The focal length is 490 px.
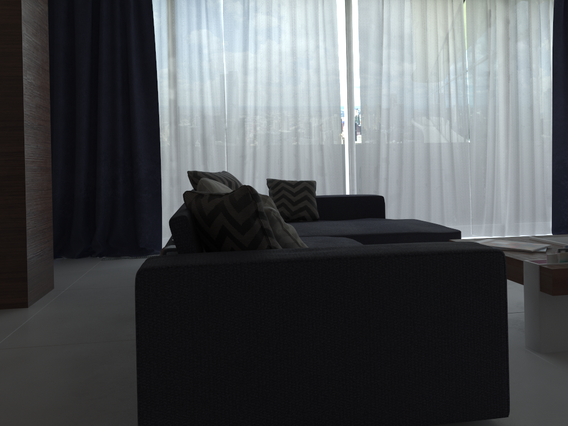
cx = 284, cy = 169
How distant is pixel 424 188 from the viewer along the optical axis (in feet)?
15.8

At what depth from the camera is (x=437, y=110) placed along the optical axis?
4.82 meters

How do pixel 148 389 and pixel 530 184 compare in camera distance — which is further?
pixel 530 184

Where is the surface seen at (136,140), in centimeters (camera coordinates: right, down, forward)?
(-131, -26, 437)

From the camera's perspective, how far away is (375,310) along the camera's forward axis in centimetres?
130

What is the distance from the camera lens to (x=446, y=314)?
4.38ft

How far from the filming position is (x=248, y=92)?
4.61m

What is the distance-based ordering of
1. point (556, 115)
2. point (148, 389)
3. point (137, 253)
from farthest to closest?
point (556, 115)
point (137, 253)
point (148, 389)

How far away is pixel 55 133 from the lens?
167 inches

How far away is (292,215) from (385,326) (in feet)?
8.18

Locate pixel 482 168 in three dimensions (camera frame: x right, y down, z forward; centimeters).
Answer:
(198, -1, 488)

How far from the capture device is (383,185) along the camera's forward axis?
4.76 m

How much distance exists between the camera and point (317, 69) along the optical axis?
467 cm

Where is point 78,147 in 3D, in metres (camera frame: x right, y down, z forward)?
(-1.79, -0.19, 4.27)

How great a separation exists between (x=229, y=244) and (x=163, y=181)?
10.3ft

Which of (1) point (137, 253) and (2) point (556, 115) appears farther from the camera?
(2) point (556, 115)

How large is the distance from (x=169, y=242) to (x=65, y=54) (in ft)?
9.80

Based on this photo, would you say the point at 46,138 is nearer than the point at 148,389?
No

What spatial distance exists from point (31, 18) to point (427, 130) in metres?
3.49

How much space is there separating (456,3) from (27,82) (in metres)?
3.97

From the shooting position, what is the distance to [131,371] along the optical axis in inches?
71.5

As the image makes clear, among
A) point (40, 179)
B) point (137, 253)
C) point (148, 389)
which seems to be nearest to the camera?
point (148, 389)

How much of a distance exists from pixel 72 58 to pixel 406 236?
324cm
